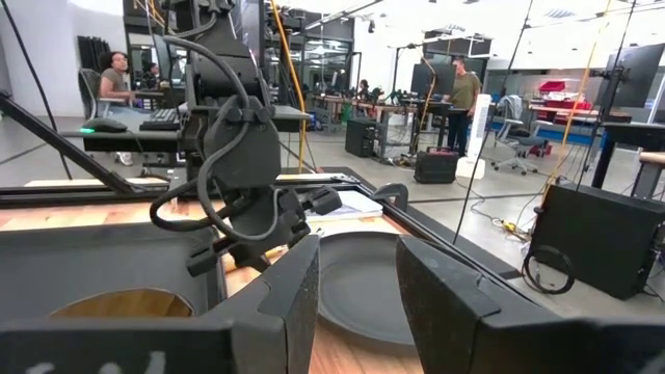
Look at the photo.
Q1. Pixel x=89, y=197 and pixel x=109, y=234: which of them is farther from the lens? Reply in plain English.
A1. From the camera's viewpoint, the farther of pixel x=89, y=197 and pixel x=109, y=234 is pixel x=89, y=197.

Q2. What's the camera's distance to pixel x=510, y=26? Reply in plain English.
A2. Looking through the camera, pixel x=510, y=26 is about 5.14 meters away.

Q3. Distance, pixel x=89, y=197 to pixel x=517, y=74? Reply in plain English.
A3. The distance of pixel x=89, y=197 from pixel x=517, y=74 is about 6.18 meters.

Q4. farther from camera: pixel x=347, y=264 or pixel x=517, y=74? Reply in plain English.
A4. Measured from the camera, the farther of pixel x=347, y=264 and pixel x=517, y=74 is pixel x=517, y=74.

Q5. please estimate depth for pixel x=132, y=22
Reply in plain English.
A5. Relative to the camera, pixel x=132, y=22 sits at a depth of 4.77 meters.

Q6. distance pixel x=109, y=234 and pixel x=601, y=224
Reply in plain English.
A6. In the real scene, pixel x=109, y=234 and pixel x=601, y=224 are separated by 2.40 meters, point to point.

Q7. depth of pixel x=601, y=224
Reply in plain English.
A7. From the lens, pixel x=601, y=224 is about 1.93 meters away.

